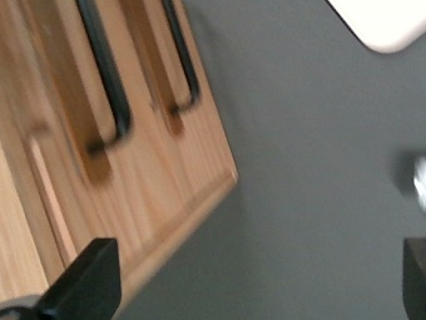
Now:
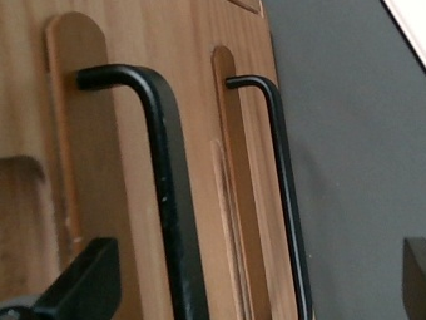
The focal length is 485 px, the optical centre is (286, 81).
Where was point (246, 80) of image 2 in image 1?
out of view
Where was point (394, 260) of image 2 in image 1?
[272, 76]
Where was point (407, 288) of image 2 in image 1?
on the gripper
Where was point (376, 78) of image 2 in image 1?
out of view
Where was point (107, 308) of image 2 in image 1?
on the gripper
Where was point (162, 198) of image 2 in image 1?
out of view
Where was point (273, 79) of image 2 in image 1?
out of view
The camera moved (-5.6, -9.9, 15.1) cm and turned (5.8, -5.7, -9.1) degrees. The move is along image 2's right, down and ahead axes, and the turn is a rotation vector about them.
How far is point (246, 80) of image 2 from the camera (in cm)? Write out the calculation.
Same point in image 1: out of view, so can't triangulate
Depth ~ 28.3 cm
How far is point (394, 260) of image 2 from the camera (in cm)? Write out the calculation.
Same point in image 1: (272, 76)
Lens distortion: small
Without the rotation = (272, 76) rotated by (-5.8, 5.7, 9.1) degrees = (317, 127)
Disparity in y = 127 - 260 = -133 px
Pixels from centre = 127 - 81 = 46 px
Depth = (focal length * move down - pixels from centre * move ahead) / disparity = (485 * (-9.9) - 46 * 15.1) / (-133) = (-4801.5 - 694.6) / (-133) = -5496.1 / (-133) = 41.3 cm
